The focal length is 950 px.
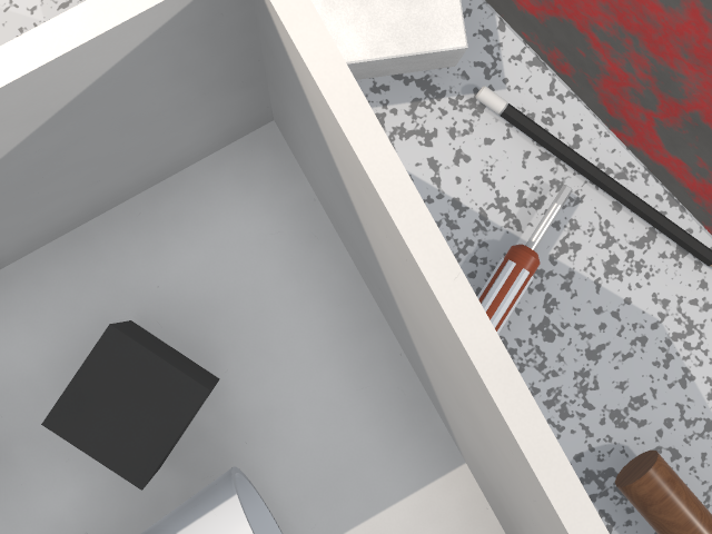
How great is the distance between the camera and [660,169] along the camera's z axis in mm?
1248

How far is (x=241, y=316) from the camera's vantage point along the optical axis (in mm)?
440

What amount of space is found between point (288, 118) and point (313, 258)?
0.099 meters

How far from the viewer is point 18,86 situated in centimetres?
22.8

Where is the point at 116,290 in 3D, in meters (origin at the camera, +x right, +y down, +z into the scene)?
(-0.111, 0.011, 0.437)

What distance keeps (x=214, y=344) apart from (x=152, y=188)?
78 millimetres

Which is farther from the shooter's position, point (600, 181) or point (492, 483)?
point (600, 181)

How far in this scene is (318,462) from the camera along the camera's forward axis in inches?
17.33

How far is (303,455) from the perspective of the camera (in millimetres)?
440

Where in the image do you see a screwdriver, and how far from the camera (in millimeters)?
[517,269], 434 millimeters

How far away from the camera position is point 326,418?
0.441 m

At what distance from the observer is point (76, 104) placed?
0.264m

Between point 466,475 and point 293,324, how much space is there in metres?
0.108

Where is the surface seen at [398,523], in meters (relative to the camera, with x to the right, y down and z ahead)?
(0.020, 0.119, 0.442)

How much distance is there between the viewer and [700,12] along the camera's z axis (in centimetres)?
88.7

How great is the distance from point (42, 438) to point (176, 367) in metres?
0.090

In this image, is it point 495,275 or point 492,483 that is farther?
point 495,275

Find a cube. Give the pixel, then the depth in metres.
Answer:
(130,402), 0.388 metres

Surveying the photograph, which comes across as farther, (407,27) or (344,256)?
(344,256)
